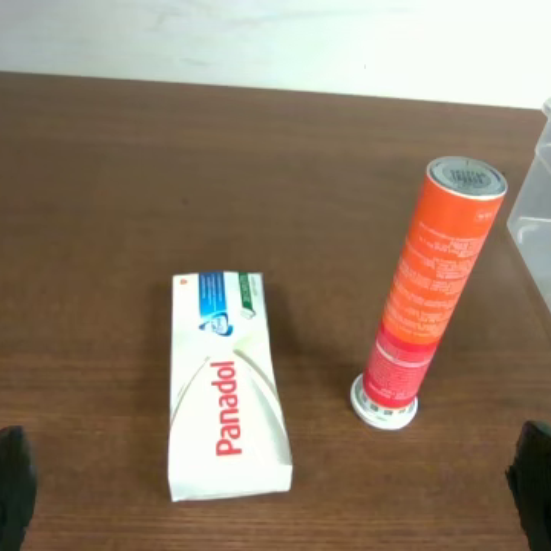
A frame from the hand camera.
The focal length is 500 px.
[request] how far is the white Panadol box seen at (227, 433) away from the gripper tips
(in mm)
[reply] 121
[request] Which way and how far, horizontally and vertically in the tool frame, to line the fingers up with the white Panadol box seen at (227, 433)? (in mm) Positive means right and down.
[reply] (-21, 80)
